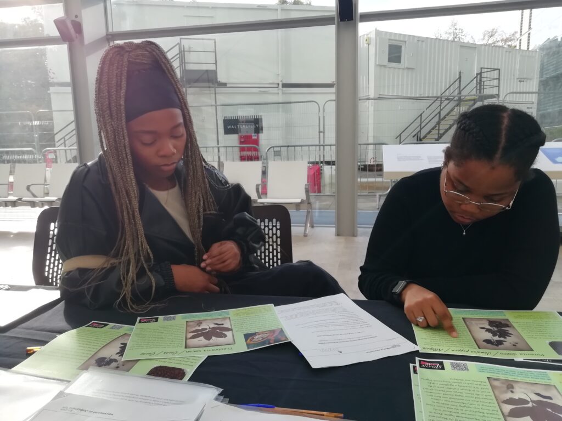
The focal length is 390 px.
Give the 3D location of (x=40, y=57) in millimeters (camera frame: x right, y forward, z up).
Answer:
(-2717, 4434, 1732)

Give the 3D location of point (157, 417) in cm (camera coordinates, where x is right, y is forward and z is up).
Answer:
(-16, 52, -27)

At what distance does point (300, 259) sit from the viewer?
3.39 metres

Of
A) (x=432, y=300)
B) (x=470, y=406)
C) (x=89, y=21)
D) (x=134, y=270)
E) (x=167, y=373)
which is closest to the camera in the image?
(x=470, y=406)

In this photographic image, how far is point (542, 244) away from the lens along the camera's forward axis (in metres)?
1.09

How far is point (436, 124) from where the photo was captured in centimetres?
403

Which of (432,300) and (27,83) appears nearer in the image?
(432,300)

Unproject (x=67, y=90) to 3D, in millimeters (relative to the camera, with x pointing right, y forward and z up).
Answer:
(-2375, 4375, 1336)

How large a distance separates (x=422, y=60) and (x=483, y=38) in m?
0.57

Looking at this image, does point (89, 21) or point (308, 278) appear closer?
point (308, 278)

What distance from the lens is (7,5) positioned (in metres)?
4.23

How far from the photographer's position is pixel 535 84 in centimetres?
379

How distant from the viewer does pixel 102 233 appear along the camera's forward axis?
3.46 feet

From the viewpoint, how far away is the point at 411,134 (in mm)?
4207

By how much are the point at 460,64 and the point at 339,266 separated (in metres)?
2.43

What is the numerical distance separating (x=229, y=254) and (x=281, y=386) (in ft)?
1.84

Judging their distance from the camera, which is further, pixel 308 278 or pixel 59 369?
pixel 308 278

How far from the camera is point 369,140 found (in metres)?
4.15

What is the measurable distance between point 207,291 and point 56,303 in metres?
0.39

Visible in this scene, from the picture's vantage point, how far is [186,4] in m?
4.15

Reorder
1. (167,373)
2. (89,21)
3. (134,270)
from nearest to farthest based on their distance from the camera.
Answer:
(167,373) < (134,270) < (89,21)

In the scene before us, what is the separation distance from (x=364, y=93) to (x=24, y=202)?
4158 mm

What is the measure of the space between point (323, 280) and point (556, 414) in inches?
27.1
